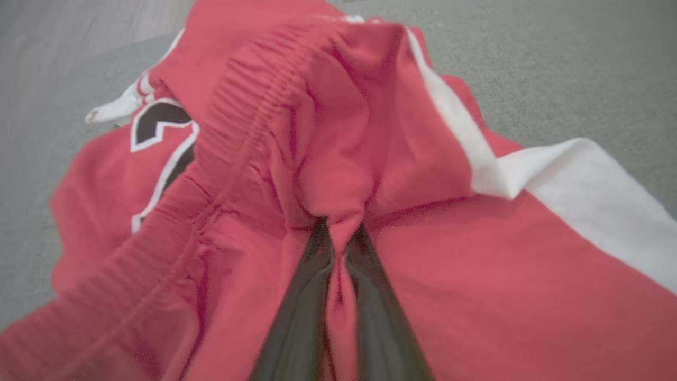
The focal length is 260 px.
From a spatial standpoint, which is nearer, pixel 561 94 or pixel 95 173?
pixel 95 173

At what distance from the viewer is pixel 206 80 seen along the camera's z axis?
0.333 feet

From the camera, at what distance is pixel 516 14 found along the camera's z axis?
194 millimetres

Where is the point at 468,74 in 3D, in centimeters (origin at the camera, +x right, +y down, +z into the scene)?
(8.4, -8.3, 16.5)

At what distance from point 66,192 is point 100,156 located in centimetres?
1.9

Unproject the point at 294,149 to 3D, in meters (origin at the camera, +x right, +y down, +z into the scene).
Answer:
(-0.014, -0.017, 0.085)

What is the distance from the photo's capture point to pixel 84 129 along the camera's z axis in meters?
0.175

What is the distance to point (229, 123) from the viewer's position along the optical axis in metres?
0.081

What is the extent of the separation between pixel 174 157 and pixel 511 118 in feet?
0.563

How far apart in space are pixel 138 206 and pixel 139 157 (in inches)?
0.72

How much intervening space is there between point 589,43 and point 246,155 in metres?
0.250

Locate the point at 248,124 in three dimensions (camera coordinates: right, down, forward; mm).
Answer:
(-28, -24, 80)

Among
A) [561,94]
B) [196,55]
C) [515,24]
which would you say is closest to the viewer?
[196,55]

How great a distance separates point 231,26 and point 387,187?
101mm

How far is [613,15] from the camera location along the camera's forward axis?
0.191m

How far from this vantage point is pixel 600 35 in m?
0.178

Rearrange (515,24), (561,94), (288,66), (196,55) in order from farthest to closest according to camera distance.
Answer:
(515,24), (561,94), (196,55), (288,66)

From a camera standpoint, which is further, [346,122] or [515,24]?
[515,24]

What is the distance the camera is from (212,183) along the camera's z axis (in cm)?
8.5

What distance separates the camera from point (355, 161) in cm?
9.0

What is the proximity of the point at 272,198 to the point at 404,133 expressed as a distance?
0.049m

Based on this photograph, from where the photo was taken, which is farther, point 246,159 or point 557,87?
point 557,87

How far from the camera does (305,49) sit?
77 mm
